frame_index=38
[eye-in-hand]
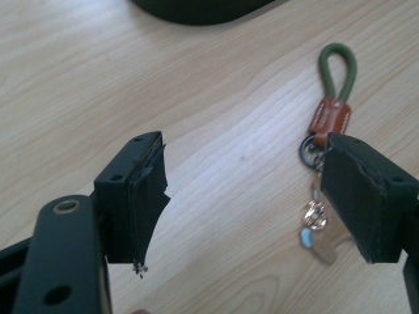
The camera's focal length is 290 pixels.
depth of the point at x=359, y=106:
22.6 cm.
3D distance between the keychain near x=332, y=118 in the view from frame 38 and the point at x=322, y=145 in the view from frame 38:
2.3 cm.
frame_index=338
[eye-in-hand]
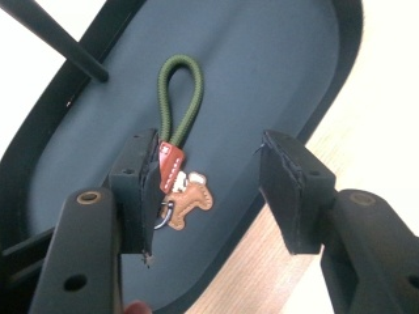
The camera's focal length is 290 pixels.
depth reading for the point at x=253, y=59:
20.6 cm.
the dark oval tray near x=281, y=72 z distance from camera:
20.6 cm.
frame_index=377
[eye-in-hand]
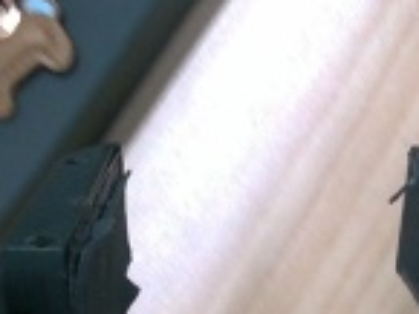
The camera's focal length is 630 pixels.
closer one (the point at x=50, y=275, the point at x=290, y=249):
The point at x=50, y=275.
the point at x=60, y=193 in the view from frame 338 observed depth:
20.5 cm.
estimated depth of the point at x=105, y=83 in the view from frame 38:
23.1 cm.
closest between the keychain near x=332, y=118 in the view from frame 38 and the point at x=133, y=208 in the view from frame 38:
The point at x=133, y=208 in the view from frame 38.
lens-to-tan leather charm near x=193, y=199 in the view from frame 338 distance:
19.8 cm.
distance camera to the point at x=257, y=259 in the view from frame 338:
19.9 cm.
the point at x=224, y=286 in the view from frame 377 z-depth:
18.5 cm.
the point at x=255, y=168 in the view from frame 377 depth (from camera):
19.2 cm.
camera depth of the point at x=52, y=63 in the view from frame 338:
20.8 cm.
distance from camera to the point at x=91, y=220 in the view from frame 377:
8.8 cm.
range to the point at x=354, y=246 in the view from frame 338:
6.3 cm.
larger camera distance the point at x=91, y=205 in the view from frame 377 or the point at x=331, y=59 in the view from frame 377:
The point at x=331, y=59 in the view from frame 377.
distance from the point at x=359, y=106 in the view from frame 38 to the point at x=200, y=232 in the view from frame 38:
16.2 cm.
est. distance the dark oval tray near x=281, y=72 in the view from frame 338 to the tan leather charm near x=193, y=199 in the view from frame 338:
11.0 cm.
